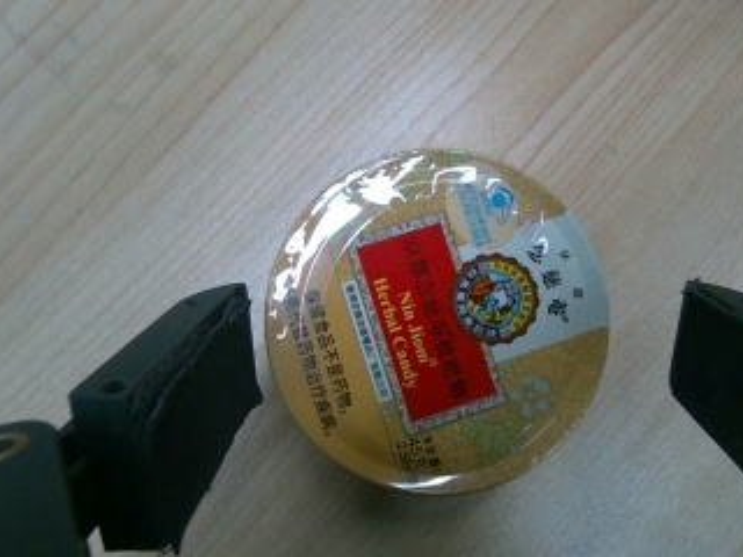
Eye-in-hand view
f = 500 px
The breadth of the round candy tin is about 67 millimetres.
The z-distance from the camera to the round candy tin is 100 millimetres.
